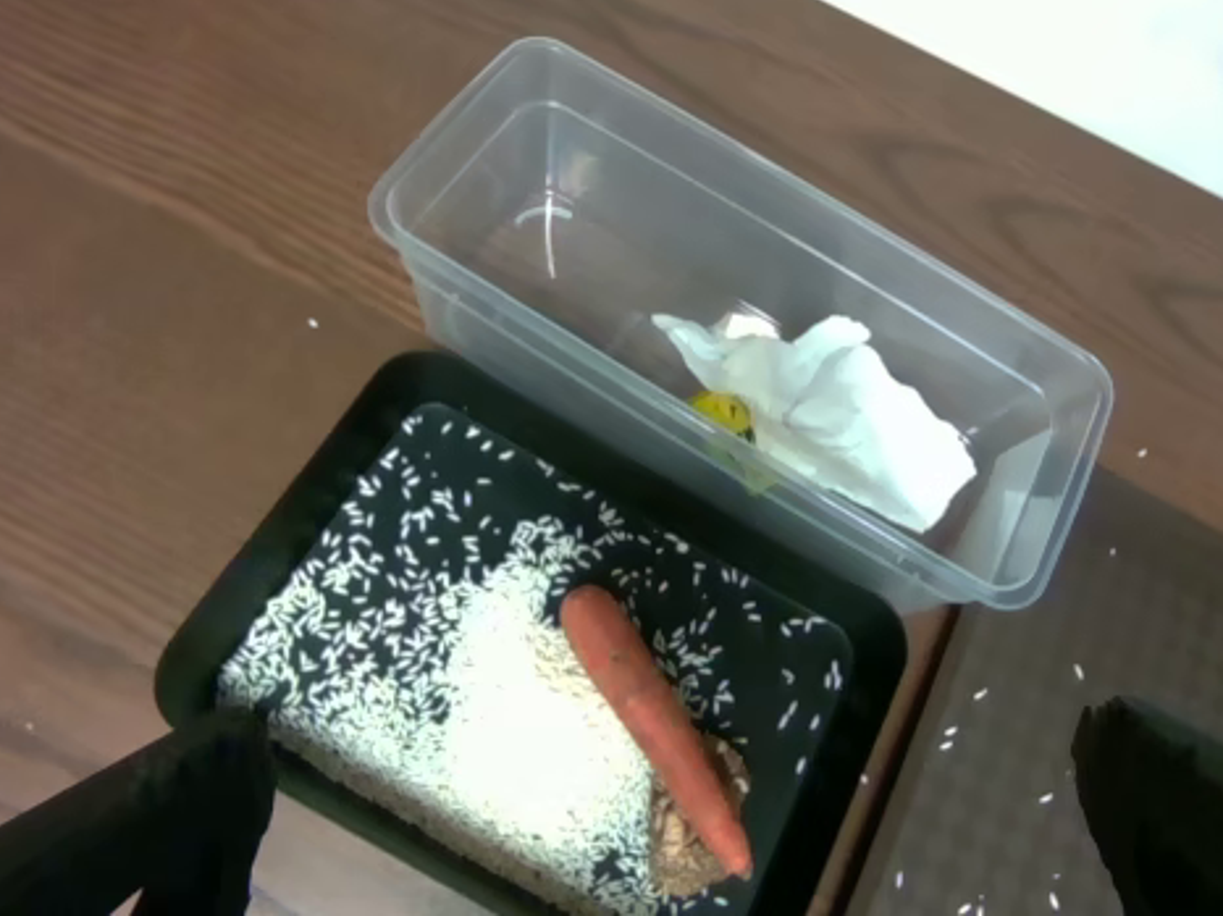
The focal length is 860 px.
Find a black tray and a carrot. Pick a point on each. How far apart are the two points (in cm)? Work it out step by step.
Black tray: pixel (796, 801), depth: about 38.3 cm
Carrot: pixel (610, 649), depth: about 36.1 cm
Gap in the image plane: about 11.1 cm
Depth gap = 38.3 - 36.1 = 2.2 cm
Total distance = sqrt(gap in the image plane^2 + depth gap^2) = sqrt(11.1^2 + 2.2^2) = 11.3 cm
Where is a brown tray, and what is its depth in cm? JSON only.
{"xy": [1187, 625], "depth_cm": 45.0}
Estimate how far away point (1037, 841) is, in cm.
39.5
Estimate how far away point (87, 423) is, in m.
0.39
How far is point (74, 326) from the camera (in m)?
0.41
